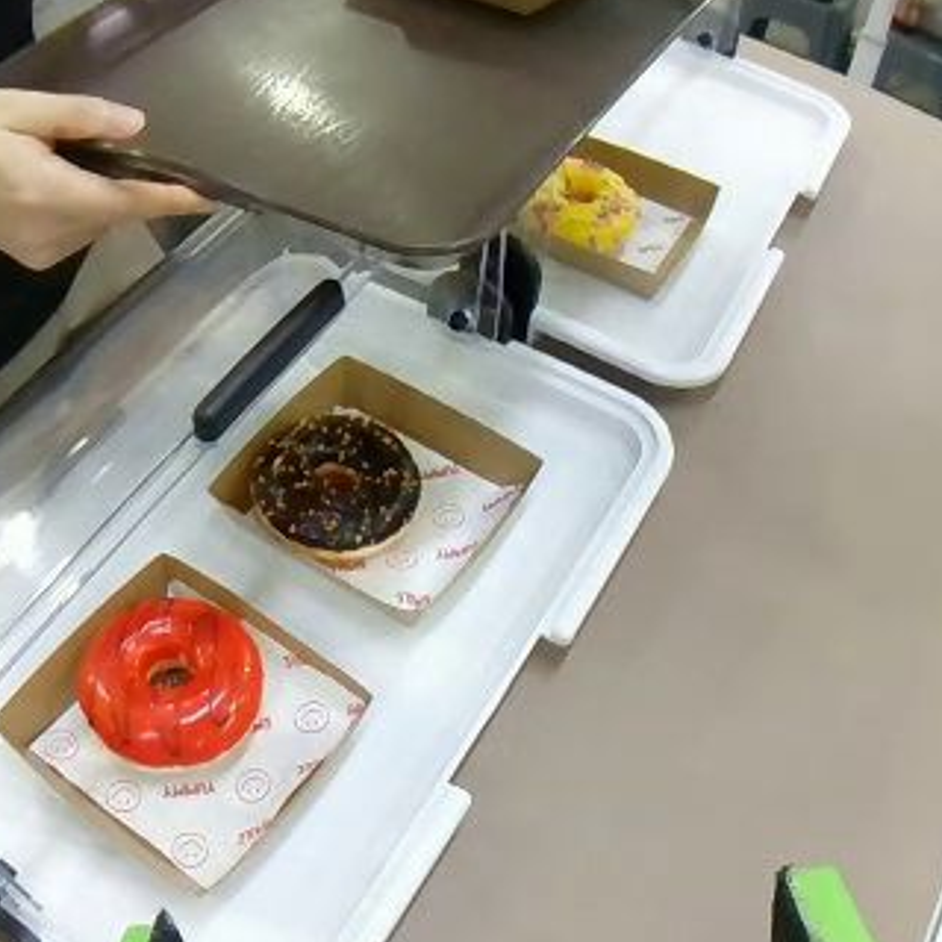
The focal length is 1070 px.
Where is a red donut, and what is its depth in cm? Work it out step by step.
Pixel: (172, 666)
Opposite edges: (80, 682), (260, 682)
Size in the image = 260 - 80 = 180 px
Actual size ~ 8.8 cm
Depth = focal length * actual size / size in the image = 1070 * 8.8 / 180 = 52.3 cm
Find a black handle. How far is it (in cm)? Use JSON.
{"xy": [316, 310], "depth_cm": 41.7}
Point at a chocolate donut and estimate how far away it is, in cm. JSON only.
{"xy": [337, 487], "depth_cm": 58.4}
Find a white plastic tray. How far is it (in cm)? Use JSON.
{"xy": [722, 119], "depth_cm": 84.0}
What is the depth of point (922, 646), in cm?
58.1
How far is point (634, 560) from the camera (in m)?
0.603
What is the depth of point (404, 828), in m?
0.501
